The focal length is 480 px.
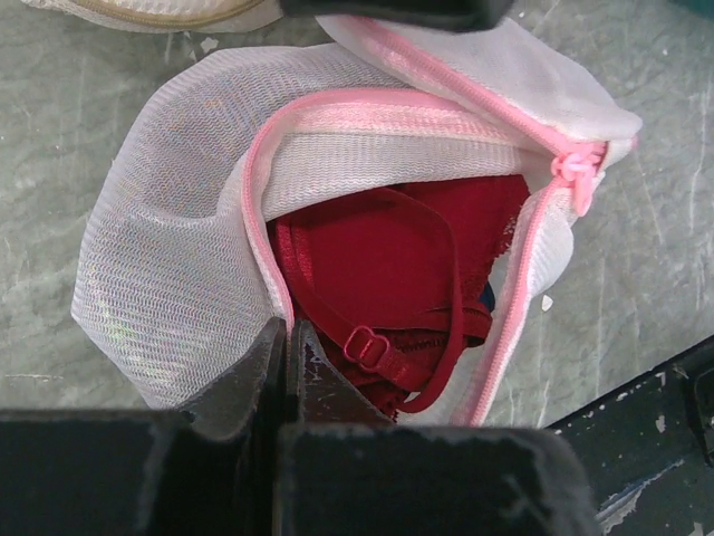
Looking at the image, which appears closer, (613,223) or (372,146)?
(372,146)

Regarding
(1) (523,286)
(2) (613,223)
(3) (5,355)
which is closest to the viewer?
(1) (523,286)

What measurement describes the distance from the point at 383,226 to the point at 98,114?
0.448 feet

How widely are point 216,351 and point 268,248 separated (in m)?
0.04

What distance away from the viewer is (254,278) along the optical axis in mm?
150

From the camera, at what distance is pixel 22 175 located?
0.19m

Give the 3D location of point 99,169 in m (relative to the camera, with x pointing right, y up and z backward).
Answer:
(-0.113, 0.043, -0.201)

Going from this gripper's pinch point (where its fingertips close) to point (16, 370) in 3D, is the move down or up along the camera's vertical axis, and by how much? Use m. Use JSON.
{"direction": "down", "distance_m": 0.024}

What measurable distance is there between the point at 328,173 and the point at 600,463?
28.2 cm

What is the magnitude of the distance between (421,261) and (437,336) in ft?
0.09

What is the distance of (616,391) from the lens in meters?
0.34

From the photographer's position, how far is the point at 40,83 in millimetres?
192

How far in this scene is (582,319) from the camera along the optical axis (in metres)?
0.32

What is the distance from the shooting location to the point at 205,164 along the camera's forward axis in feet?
0.54

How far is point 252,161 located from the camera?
0.503ft

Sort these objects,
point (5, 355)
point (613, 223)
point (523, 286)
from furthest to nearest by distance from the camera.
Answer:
1. point (613, 223)
2. point (5, 355)
3. point (523, 286)

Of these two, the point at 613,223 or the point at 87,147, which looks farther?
the point at 613,223

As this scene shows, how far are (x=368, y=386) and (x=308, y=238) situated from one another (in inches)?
2.18

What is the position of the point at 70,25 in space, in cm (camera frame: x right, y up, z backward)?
(-12.5, 10.6, -19.8)

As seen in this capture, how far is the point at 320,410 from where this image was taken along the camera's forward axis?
7.9cm

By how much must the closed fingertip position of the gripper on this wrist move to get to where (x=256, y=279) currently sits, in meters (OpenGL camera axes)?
(-0.012, 0.015, -0.002)

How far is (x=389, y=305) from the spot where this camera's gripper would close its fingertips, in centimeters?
3.7

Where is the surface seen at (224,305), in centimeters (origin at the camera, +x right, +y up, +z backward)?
(-4.1, -1.2, -14.5)

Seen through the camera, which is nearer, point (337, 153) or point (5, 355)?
point (337, 153)

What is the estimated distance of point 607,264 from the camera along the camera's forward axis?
1.103 ft

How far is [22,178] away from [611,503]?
0.38 m

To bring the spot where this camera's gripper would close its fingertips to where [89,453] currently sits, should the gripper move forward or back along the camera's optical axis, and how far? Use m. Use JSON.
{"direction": "back", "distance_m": 0.117}
